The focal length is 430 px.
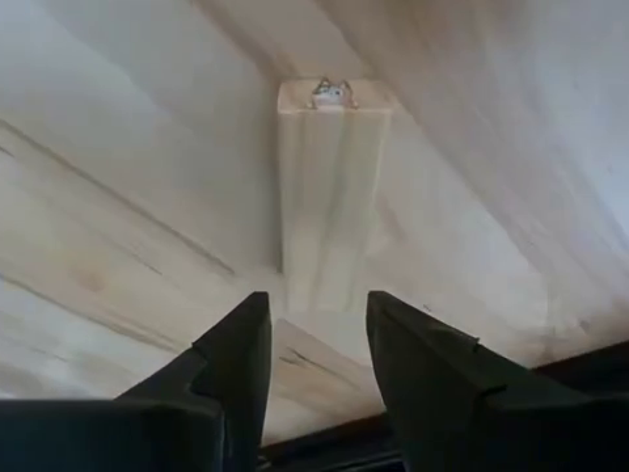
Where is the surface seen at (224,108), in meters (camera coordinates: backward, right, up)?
(-0.106, -0.023, 0.032)

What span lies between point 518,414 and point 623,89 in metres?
0.091

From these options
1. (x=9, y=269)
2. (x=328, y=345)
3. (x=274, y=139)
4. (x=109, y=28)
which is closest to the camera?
(x=109, y=28)

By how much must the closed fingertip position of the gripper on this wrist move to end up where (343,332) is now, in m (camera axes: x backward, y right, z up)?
(-0.071, 0.009, -0.022)

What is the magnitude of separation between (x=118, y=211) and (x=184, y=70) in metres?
0.055

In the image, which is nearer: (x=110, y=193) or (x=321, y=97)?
(x=321, y=97)

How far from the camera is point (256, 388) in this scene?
0.283ft

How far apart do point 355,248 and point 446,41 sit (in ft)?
0.206

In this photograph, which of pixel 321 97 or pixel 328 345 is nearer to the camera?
pixel 321 97

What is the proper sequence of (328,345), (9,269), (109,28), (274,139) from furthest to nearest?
(328,345), (9,269), (274,139), (109,28)

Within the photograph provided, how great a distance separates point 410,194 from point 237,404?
0.081 meters

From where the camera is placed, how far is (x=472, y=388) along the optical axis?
6.2cm

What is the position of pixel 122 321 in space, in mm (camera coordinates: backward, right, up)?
(-176, -82, -37)

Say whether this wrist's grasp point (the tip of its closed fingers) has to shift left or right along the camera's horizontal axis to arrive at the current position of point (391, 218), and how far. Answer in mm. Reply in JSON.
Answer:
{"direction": "right", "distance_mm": 21}

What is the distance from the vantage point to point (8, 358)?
0.200 metres

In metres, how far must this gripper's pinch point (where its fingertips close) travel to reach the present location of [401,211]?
0.042

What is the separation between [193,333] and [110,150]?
0.095 metres

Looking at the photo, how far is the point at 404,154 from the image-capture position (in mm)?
117

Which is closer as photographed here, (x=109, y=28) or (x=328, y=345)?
(x=109, y=28)

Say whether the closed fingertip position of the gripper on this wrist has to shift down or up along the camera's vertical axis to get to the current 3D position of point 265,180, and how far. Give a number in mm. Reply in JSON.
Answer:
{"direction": "up", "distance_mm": 35}

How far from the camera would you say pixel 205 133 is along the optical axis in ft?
0.364

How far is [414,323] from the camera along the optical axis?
8.8 centimetres

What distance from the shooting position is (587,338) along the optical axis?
18.5cm

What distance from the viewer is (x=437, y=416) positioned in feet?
0.235

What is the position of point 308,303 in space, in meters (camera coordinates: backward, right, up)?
(-0.155, -0.002, -0.024)

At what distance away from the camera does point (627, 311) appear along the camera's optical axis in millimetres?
170

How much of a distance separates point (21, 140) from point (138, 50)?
46 millimetres
